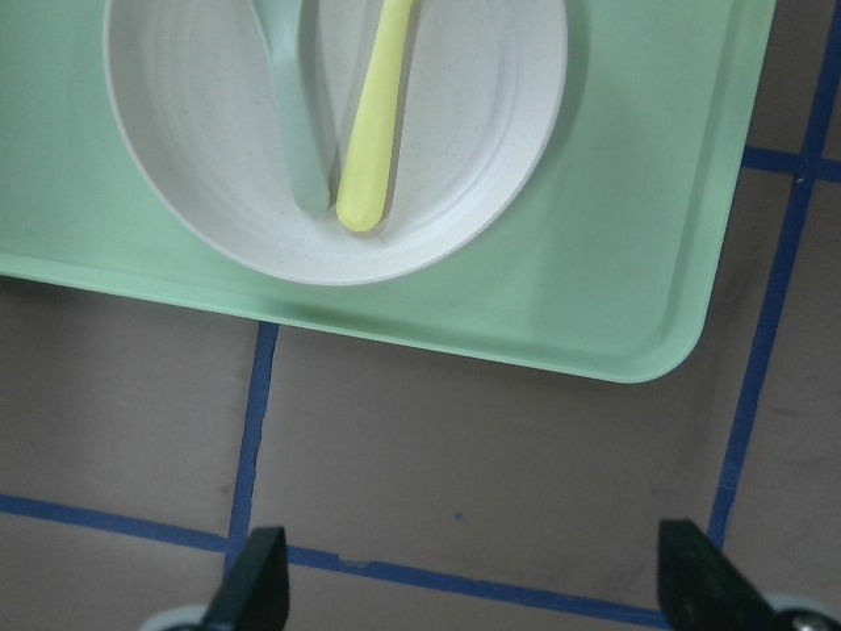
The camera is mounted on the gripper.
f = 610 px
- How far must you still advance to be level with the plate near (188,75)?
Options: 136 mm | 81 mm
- 136 mm
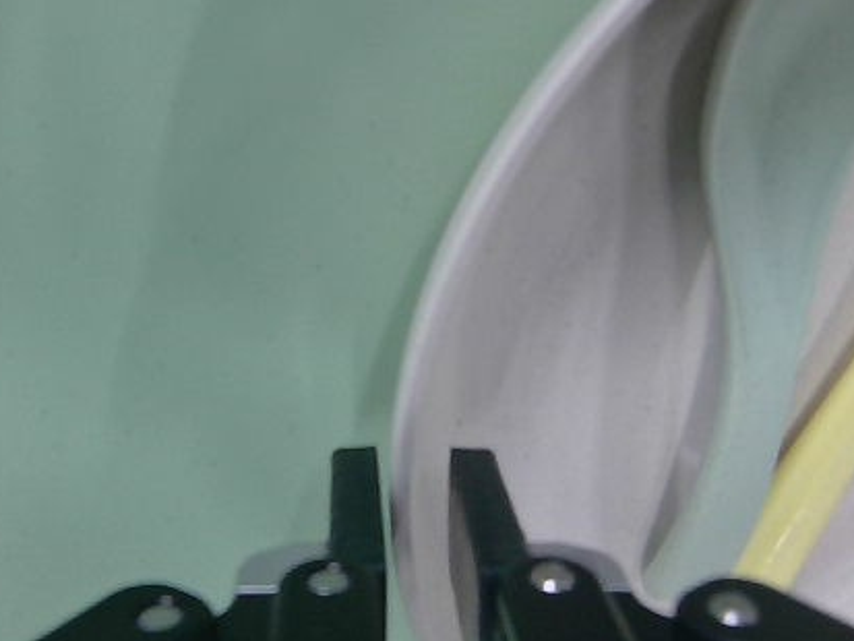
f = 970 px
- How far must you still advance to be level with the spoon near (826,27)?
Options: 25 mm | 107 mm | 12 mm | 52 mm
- 25 mm
